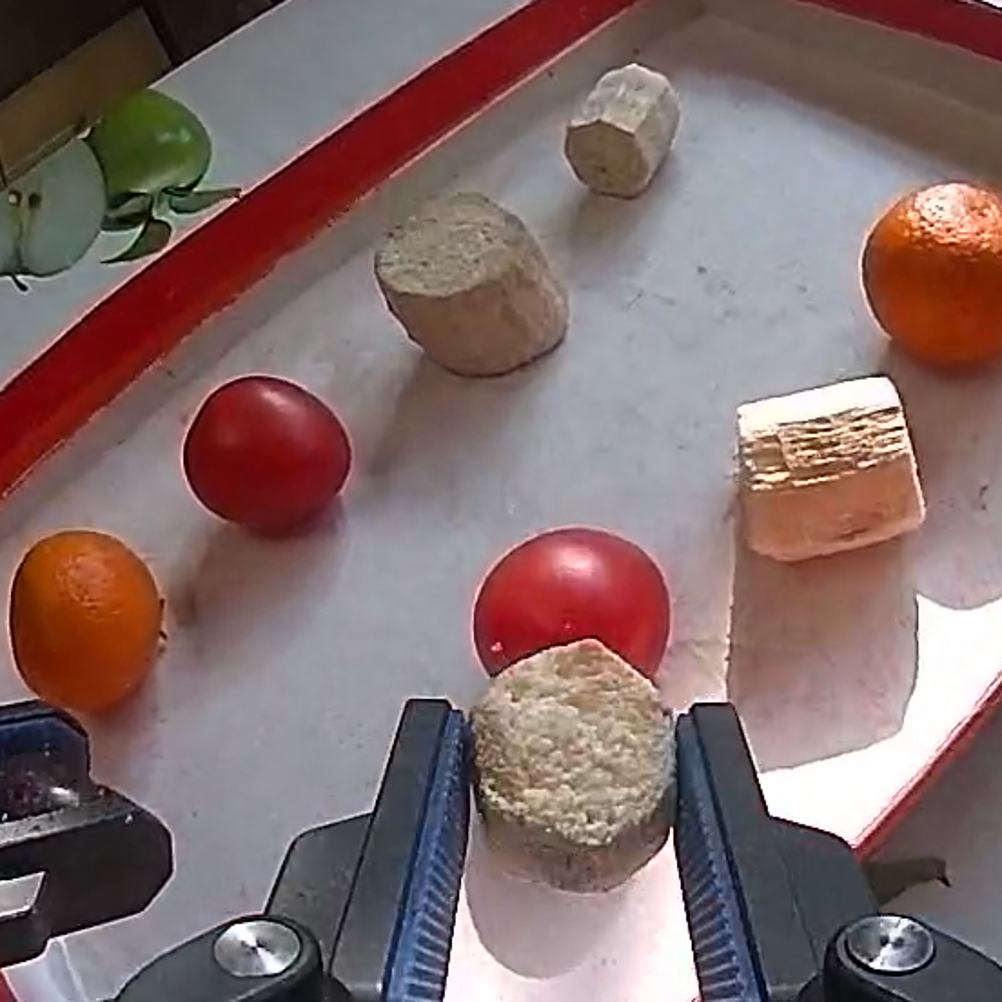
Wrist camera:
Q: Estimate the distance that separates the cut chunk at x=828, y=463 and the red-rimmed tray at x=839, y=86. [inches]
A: about 5.7 inches
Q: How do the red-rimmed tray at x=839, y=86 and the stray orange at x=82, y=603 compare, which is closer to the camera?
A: the stray orange
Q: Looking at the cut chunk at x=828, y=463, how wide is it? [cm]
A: about 3.0 centimeters
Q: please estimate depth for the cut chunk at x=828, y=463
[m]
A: about 0.181 meters
